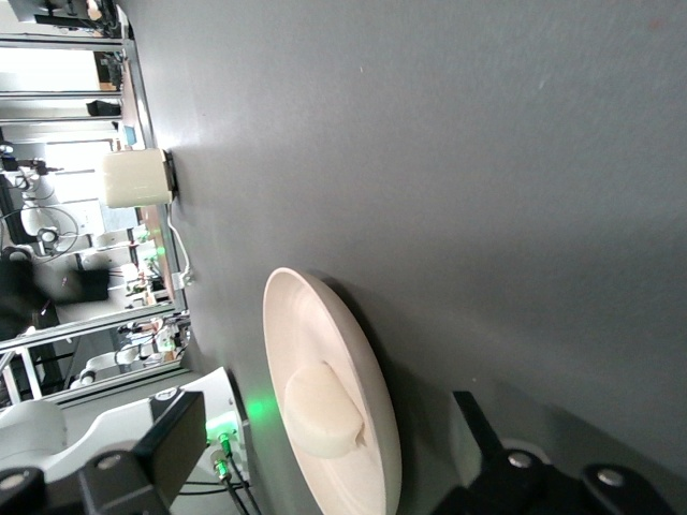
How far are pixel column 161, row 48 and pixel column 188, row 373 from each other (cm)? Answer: 95.1cm
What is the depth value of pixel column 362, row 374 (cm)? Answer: 21.8cm
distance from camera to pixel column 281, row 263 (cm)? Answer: 38.3cm
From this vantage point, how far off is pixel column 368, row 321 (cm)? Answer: 25.7cm
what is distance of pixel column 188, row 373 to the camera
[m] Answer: 1.316m
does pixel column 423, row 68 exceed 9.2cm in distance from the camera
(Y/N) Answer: Y
